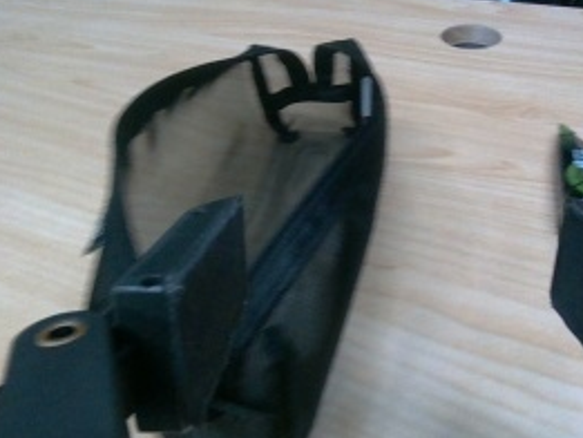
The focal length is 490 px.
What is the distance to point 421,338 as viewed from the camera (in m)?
0.194

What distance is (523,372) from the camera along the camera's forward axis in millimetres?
176

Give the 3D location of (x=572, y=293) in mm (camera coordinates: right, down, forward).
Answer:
(55, 15, 88)

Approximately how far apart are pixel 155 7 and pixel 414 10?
0.269m

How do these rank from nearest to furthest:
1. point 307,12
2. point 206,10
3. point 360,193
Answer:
point 360,193 → point 307,12 → point 206,10

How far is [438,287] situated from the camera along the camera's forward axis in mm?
211

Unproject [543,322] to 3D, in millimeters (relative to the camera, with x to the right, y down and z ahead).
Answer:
(104, 43, 189)

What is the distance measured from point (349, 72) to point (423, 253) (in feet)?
0.369

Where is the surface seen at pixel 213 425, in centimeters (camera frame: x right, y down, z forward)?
(-2.4, 6.4, 15.6)

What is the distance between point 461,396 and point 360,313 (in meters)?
0.053

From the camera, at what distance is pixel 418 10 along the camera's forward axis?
439 mm

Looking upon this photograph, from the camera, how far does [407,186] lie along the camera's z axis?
0.262 metres

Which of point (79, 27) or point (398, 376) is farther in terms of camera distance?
point (79, 27)

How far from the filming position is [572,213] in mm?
88

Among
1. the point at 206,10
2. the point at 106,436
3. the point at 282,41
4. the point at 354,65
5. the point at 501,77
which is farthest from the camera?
the point at 206,10

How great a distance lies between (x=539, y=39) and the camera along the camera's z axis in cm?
36.9

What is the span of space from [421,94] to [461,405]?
223 mm

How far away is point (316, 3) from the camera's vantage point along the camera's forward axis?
480 millimetres

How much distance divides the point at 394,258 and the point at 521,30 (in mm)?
277

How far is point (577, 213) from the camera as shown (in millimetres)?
87

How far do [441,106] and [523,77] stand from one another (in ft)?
0.241

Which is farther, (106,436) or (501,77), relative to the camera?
(501,77)
